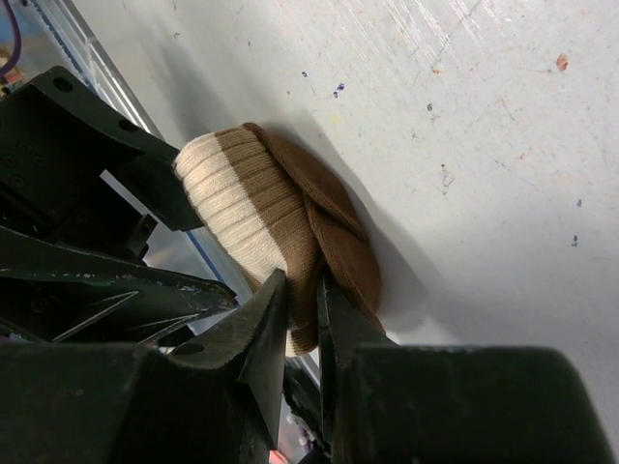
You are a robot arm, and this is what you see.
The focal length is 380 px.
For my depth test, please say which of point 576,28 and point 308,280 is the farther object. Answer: Point 308,280
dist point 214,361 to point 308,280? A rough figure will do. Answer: 3 inches
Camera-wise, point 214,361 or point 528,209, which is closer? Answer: Point 214,361
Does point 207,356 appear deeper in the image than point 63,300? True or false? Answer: False
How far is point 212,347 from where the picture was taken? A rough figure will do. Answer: 3 inches
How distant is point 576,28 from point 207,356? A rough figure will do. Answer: 4 inches
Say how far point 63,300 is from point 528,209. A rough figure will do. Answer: 7 inches
